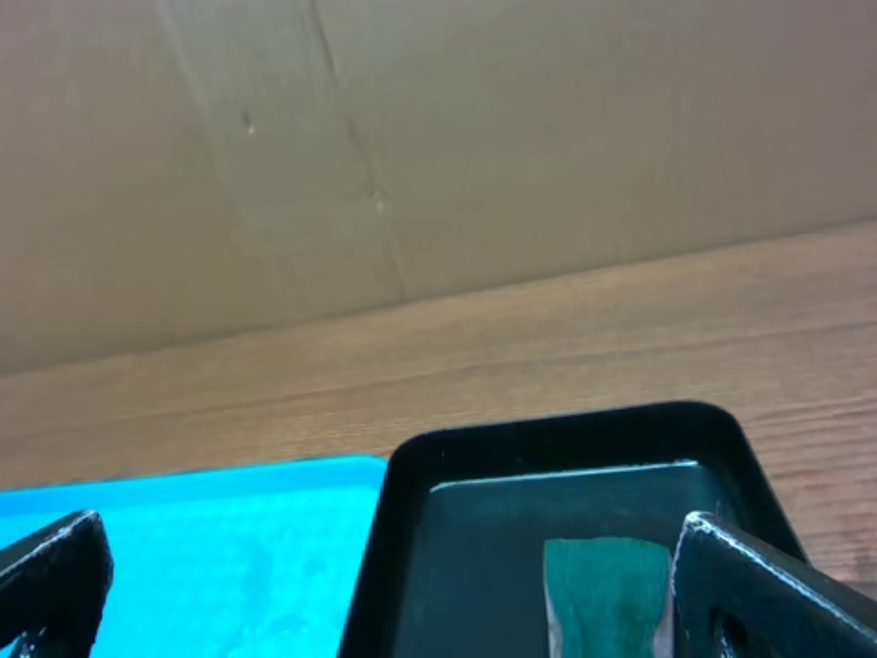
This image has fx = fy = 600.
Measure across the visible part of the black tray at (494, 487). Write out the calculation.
Actual size: about 19.0 cm
Edges: (364, 559), (781, 508)
Size in pixels = sqrt((781 - 364)^2 + (559 - 508)^2) = 420 px
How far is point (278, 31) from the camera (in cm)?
54.4
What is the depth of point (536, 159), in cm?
55.9
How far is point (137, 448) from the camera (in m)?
0.543
